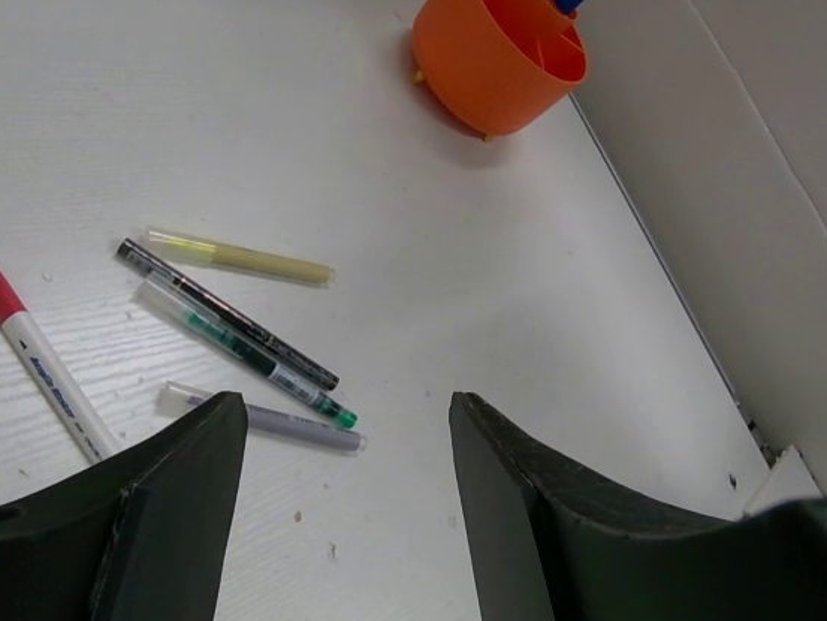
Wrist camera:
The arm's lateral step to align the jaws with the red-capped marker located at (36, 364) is 14.2 centimetres to the left.
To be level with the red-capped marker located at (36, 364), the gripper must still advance 7.3 centimetres.
